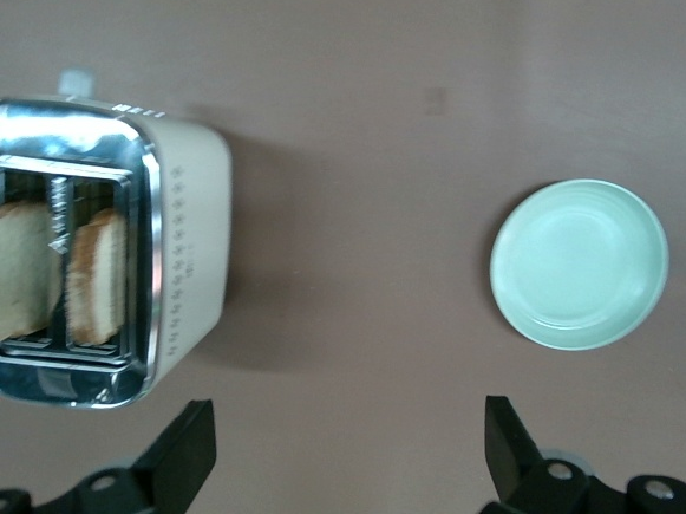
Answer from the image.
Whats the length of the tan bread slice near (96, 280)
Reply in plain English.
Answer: End to end, the tan bread slice near (96, 280) spans about 9.5 centimetres.
